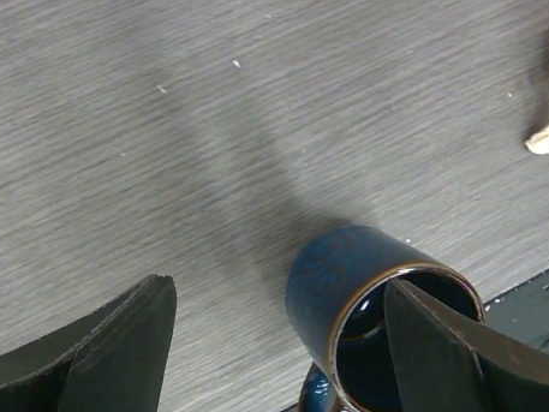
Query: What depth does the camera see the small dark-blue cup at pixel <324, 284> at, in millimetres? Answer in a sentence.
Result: In this image, the depth of the small dark-blue cup at pixel <324, 284> is roughly 184 mm.
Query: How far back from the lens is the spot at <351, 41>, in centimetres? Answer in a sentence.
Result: The distance from the camera to the spot at <351, 41> is 22.3 cm.
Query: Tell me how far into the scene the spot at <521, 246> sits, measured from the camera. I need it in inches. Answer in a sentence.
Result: The spot at <521, 246> appears at a camera distance of 10.5 in.
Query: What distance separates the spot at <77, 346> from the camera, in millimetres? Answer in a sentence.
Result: The spot at <77, 346> has a depth from the camera of 89 mm.
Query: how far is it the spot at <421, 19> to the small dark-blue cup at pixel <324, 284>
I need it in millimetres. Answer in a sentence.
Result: The vector from the spot at <421, 19> to the small dark-blue cup at pixel <324, 284> has a length of 138 mm.
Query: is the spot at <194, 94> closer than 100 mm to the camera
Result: no
